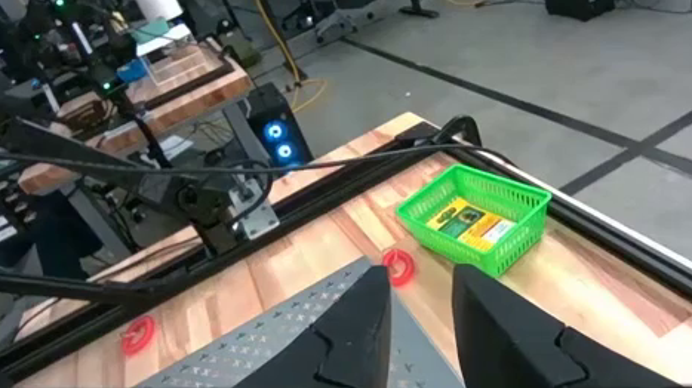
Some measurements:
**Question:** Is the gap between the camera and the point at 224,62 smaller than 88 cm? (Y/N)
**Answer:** N.

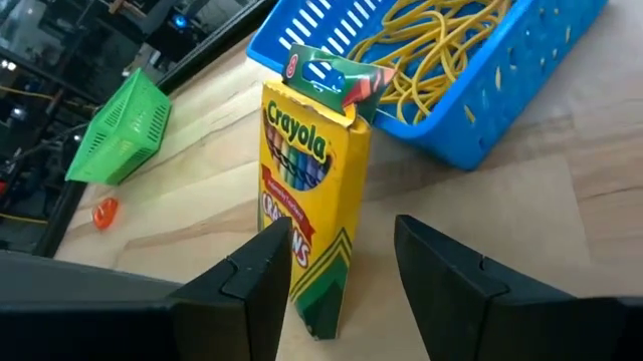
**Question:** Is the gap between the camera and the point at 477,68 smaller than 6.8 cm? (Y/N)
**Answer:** N.

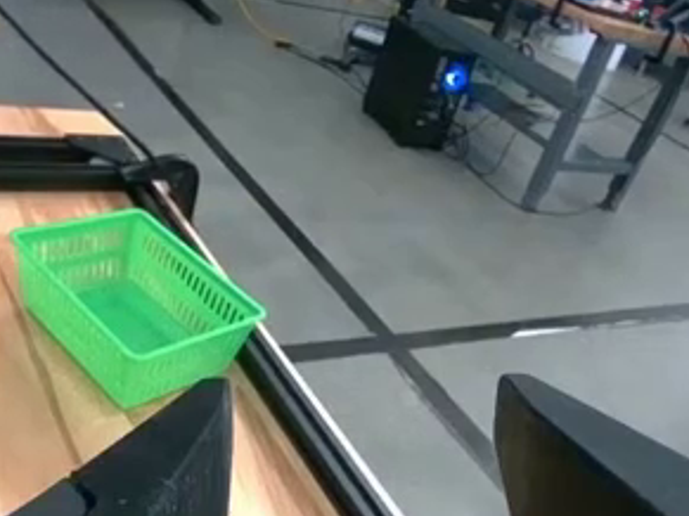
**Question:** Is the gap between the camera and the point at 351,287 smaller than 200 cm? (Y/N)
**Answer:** N.

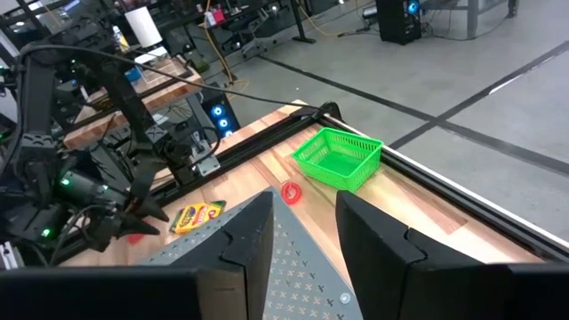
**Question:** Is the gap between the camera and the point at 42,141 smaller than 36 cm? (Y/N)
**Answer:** N.

